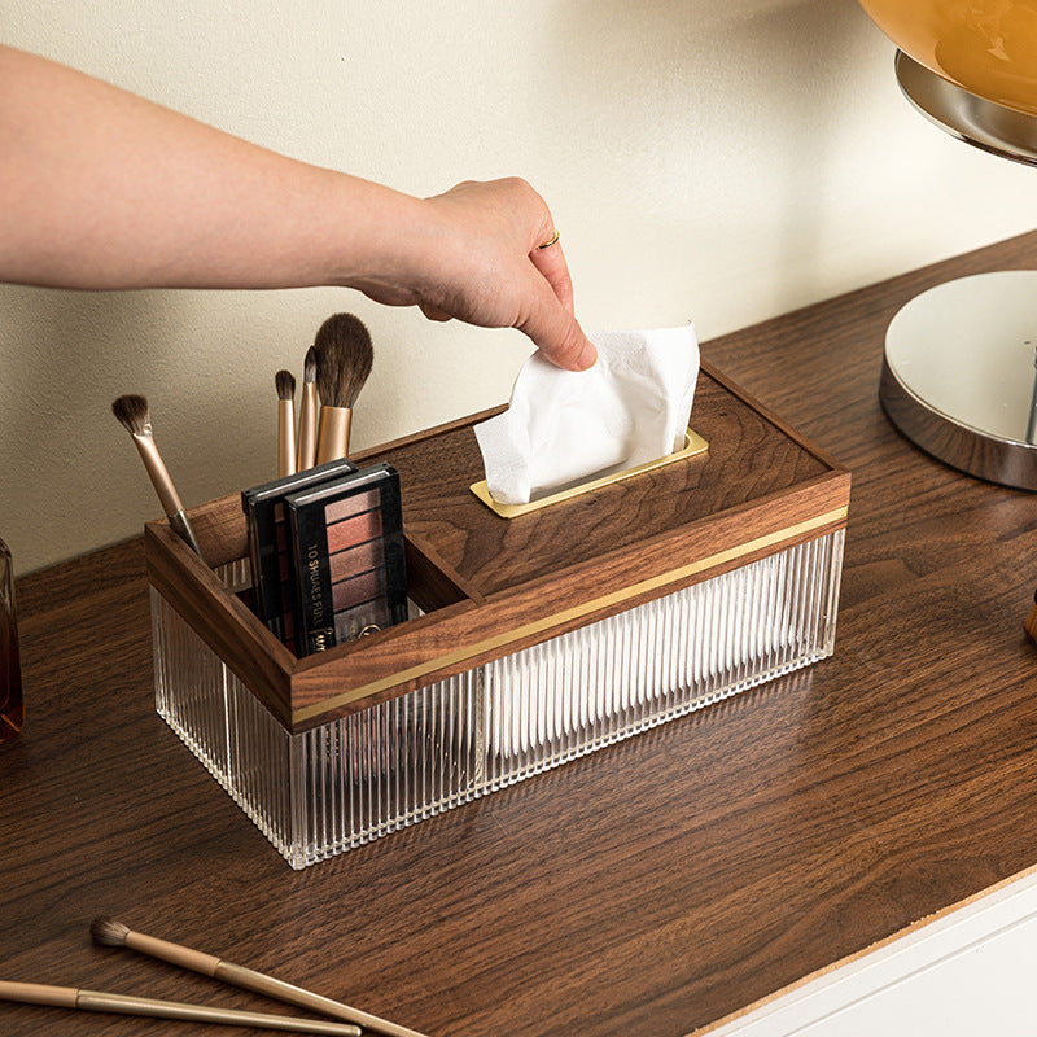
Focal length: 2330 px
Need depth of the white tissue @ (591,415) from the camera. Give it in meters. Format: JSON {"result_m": 1.060}
